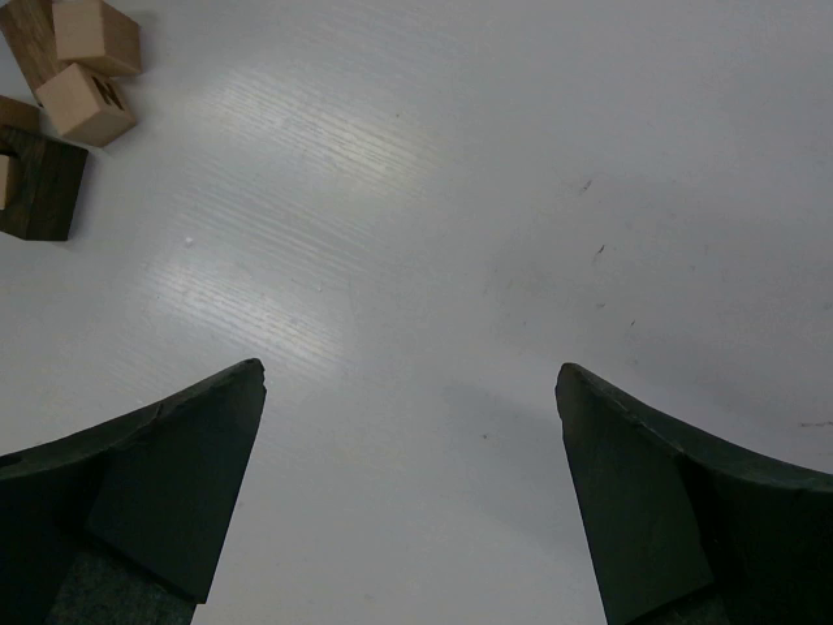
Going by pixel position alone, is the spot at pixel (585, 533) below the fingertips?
Yes.

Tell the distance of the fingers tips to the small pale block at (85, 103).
The fingertips are 25.6 centimeters from the small pale block at (85, 103).

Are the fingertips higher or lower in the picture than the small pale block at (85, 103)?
The fingertips are lower in the picture.

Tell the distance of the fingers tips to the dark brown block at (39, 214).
The fingertips are 27.3 centimeters from the dark brown block at (39, 214).

